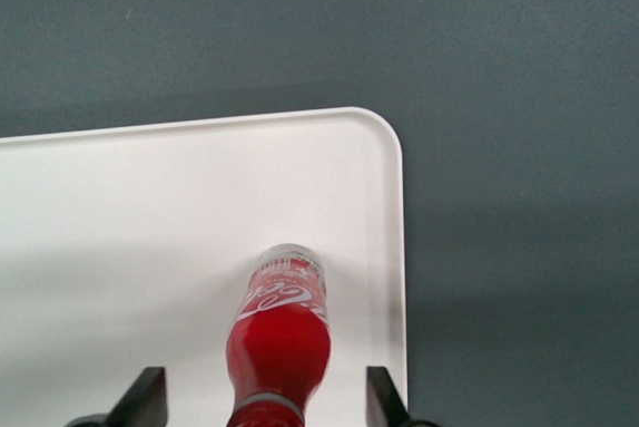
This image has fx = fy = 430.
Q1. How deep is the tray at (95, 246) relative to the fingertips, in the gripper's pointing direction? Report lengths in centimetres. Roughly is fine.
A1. 17 cm.

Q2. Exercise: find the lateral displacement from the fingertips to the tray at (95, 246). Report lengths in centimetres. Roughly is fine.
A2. Left: 13 cm.

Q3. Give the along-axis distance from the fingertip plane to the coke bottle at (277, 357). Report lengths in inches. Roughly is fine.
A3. 1 in.

